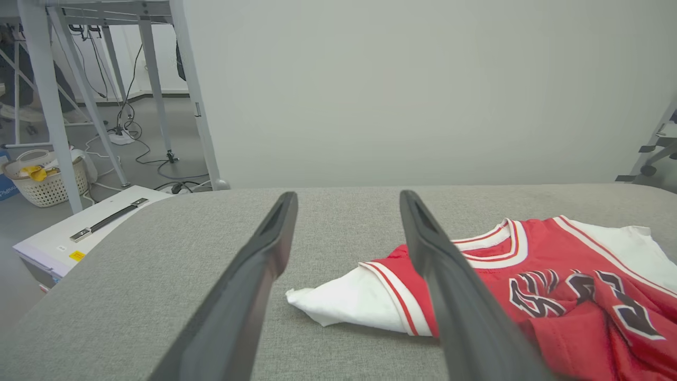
What distance is the spot at pixel [433, 206] from the camera at? I need it in centimetres.
39.1cm.

Which has the larger depth value, the garment at pixel [529, 275] or the spot at pixel [597, 35]?
The spot at pixel [597, 35].

Under 85cm from the camera, the spot at pixel [158, 135]? Answer yes or no.
No.

